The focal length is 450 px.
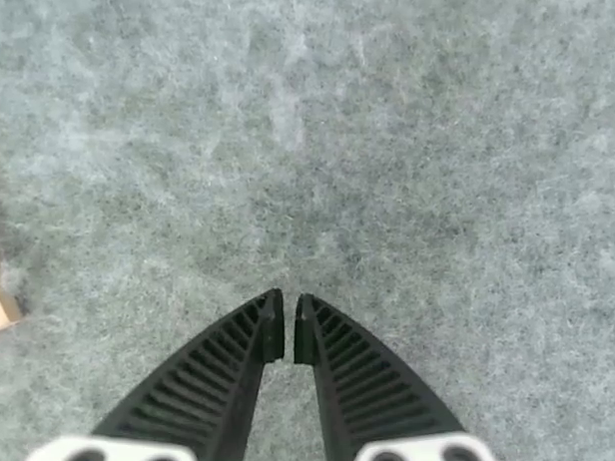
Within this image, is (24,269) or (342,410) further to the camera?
(24,269)

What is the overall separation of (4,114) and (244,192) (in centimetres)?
8.2

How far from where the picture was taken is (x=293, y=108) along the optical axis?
0.517ft

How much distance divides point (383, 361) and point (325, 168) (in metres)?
0.08

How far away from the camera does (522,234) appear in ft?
0.53

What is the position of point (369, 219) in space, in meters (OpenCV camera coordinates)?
(0.022, -0.004, 0.158)

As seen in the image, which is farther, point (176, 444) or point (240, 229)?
point (240, 229)

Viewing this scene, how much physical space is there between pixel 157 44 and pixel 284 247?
82 millimetres

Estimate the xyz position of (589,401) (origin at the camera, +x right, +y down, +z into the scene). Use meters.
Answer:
(0.103, 0.062, 0.161)

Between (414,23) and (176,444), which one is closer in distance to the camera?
(176,444)

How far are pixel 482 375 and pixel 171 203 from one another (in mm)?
125

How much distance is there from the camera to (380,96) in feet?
0.53

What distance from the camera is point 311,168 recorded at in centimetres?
15.8

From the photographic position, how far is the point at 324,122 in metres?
0.16

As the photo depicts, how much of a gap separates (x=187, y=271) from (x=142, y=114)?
5.5cm

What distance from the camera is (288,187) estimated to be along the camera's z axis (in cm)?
15.7

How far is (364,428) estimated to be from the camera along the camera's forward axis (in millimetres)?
81

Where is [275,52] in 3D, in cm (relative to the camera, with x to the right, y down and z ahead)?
(-1.1, -6.2, 15.8)

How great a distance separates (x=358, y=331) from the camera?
110 millimetres

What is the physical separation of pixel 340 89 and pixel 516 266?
0.09 metres

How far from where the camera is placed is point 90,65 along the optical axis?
0.15 meters
